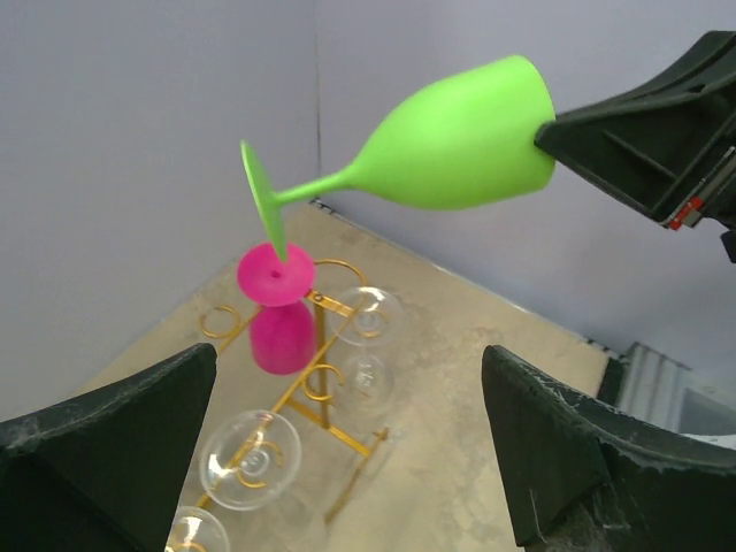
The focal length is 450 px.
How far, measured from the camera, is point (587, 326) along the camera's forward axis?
0.866 metres

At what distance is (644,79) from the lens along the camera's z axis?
0.570 meters

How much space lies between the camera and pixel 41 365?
62.9cm

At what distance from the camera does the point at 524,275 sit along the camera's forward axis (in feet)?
2.864

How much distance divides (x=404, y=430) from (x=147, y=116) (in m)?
0.583

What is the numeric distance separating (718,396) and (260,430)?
2.712 feet

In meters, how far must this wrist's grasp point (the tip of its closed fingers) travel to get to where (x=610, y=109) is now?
0.195

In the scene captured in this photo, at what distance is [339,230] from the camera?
3.203ft

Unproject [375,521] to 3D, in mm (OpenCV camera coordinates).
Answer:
(2, 329, 605)

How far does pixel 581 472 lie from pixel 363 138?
873mm

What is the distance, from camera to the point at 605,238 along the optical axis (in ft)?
2.407

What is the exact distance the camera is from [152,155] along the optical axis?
63.2 centimetres

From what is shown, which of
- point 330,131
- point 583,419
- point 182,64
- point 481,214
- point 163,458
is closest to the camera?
point 583,419

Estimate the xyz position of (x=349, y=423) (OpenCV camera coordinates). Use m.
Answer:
(-0.038, 0.223, 0.693)

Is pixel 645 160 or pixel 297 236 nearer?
pixel 645 160

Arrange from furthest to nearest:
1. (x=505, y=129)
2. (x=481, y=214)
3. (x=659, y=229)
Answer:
(x=481, y=214), (x=659, y=229), (x=505, y=129)

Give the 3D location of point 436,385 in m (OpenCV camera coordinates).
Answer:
(0.105, 0.177, 0.748)

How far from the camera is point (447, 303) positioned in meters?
0.867

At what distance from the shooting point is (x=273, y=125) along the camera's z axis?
82.0cm

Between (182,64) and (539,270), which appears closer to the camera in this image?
(182,64)

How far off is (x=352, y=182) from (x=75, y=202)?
47.4 cm

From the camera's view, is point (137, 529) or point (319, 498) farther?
point (319, 498)

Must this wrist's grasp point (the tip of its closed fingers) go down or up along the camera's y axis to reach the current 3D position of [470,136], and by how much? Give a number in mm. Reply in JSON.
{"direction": "up", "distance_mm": 102}

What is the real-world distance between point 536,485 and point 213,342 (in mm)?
739

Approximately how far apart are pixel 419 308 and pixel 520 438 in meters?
0.743

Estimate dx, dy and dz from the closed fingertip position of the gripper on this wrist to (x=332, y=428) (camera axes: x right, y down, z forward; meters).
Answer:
(-0.051, 0.191, 0.501)

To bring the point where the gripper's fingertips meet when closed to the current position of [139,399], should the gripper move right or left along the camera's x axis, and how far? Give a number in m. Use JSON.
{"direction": "left", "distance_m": 0.044}
